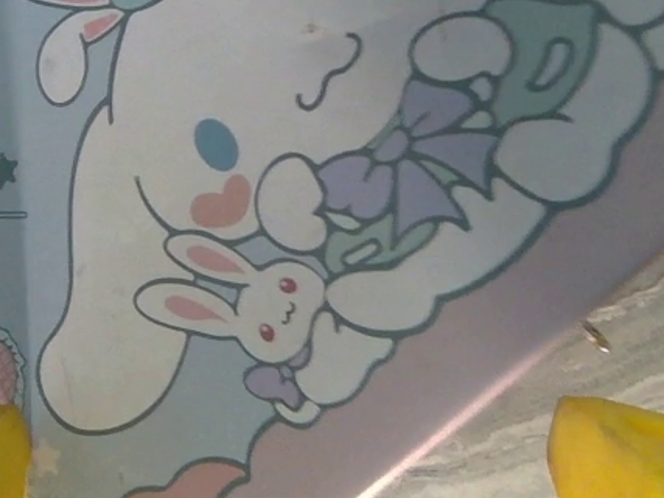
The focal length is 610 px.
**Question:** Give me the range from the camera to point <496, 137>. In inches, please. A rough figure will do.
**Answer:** 3 inches

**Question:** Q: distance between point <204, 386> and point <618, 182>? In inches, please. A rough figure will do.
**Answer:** 2 inches

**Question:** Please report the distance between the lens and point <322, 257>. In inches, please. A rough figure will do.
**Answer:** 3 inches

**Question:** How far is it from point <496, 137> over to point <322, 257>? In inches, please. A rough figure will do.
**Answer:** 1 inch

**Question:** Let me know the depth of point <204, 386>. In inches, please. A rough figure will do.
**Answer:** 3 inches

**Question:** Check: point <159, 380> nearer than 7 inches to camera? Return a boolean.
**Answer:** True

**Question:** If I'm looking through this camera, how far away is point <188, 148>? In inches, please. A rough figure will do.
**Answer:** 3 inches

